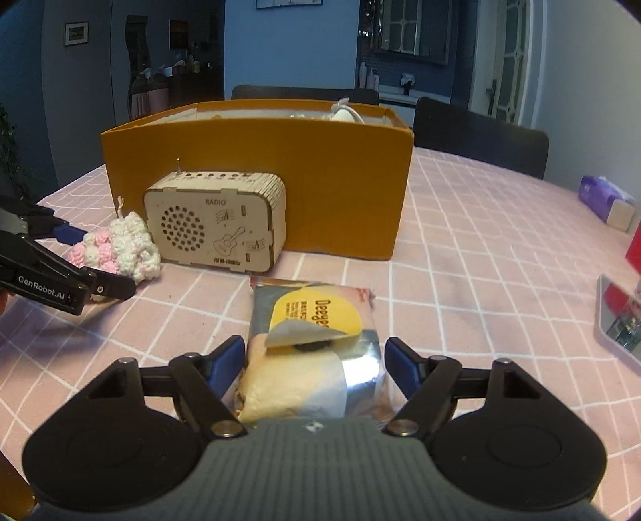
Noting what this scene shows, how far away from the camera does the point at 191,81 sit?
2.408 meters

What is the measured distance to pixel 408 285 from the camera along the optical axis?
23.4 centimetres

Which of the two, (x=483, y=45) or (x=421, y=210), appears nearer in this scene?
(x=421, y=210)

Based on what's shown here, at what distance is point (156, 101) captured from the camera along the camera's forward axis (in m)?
2.205

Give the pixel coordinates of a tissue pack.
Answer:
(605, 200)

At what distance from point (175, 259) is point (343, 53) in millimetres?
1848

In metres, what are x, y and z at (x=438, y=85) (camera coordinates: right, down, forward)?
(0.956, -1.475, 1.909)

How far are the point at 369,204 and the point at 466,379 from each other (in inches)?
6.63

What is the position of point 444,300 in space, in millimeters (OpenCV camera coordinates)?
(100, 22, 221)

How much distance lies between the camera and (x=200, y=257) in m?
0.231

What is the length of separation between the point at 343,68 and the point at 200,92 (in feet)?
6.086

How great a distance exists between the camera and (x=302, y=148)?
207 millimetres

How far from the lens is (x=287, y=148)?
208mm

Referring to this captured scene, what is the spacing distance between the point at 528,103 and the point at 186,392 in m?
1.375

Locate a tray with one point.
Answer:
(617, 320)

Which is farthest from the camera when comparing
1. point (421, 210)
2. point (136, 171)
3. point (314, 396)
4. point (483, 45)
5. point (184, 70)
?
point (184, 70)

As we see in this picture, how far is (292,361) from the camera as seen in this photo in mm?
116

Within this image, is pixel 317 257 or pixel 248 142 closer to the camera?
pixel 248 142

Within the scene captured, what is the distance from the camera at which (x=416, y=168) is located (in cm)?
49.6
